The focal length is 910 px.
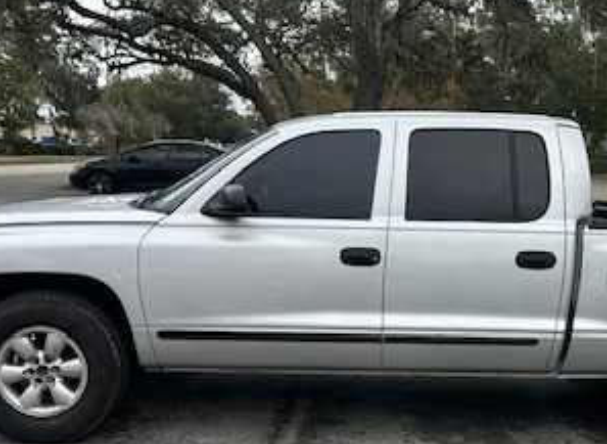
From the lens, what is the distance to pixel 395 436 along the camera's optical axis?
5.10 m

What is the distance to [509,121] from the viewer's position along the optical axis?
197 inches

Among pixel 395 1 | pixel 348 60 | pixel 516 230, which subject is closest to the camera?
pixel 516 230

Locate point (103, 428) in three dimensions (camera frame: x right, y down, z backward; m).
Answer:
(-1.12, 1.17, -5.32)

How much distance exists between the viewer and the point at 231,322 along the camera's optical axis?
486 cm

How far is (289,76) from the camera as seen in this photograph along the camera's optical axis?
31621 millimetres

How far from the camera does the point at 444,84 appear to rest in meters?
38.3

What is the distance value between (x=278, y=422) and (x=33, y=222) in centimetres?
177

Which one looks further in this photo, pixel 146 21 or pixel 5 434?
pixel 146 21

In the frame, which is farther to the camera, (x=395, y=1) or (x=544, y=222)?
(x=395, y=1)

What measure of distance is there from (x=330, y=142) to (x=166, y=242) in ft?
3.32

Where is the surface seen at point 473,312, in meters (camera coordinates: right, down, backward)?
(0.89, 0.47, -4.72)

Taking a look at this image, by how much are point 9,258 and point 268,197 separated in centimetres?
137

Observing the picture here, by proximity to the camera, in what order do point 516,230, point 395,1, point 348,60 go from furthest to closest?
1. point 348,60
2. point 395,1
3. point 516,230

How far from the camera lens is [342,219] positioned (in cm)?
481

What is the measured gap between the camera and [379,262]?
4729 millimetres

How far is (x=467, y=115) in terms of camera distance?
5.07m

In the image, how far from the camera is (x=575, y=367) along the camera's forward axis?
187 inches

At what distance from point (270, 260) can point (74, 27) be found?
1001 inches

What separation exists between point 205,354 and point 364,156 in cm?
136

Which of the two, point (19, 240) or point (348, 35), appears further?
point (348, 35)

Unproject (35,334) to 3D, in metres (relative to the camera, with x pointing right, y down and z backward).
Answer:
(-1.39, 0.60, -5.00)

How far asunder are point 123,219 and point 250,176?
2.32 ft
